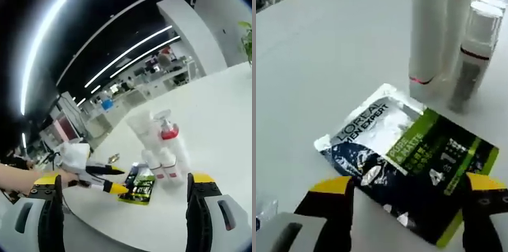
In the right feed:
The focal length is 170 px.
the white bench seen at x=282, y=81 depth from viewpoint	25 centimeters
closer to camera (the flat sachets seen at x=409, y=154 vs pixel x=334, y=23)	the flat sachets seen at x=409, y=154
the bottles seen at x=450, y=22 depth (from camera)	14 centimeters
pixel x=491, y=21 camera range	10 centimeters
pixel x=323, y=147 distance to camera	18 centimeters
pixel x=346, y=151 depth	17 centimeters
